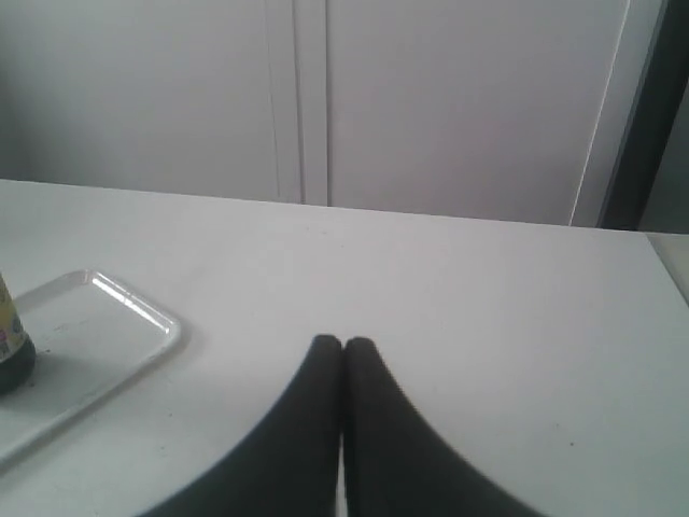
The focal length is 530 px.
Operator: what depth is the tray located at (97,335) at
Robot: 21.0 inches.
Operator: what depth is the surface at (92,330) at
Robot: 21.3 inches.
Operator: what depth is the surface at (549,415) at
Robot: 17.6 inches.
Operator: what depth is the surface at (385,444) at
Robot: 3.0 inches.
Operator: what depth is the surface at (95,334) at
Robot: 21.0 inches.
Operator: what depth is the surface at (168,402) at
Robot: 18.2 inches.
